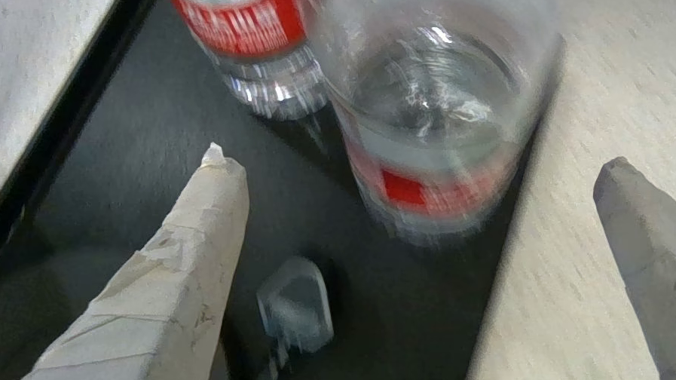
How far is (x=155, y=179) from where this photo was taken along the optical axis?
25.4 cm

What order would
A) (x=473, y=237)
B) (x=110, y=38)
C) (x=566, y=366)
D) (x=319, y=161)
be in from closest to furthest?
(x=566, y=366) → (x=473, y=237) → (x=319, y=161) → (x=110, y=38)

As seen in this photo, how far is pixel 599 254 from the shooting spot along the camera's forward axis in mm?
199

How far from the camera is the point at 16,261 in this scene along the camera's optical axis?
9.93 inches

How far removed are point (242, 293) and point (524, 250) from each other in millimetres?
131

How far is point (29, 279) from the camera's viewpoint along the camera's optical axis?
0.773ft

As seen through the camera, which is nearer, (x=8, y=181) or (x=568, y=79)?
(x=568, y=79)

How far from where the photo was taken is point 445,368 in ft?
0.649

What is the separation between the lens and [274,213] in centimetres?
23.7

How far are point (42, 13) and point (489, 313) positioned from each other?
0.988 ft

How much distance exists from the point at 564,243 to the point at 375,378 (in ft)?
0.333

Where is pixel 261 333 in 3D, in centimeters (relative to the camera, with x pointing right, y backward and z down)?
(-3.5, -22.0, 6.5)

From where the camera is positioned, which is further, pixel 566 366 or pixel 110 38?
pixel 110 38

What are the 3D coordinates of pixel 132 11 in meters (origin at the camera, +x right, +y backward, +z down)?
(-0.117, -0.290, -0.101)

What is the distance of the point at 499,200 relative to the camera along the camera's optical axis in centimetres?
21.7

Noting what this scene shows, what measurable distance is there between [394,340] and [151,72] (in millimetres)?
193

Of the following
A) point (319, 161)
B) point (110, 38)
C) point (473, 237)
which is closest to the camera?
point (473, 237)

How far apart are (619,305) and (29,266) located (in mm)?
274

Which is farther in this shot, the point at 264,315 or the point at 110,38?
the point at 110,38

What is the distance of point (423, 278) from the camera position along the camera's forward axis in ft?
0.699

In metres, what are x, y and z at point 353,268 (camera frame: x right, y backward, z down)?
(0.007, -0.221, 0.036)

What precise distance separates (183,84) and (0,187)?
11.0cm

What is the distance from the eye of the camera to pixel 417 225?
20.1 cm
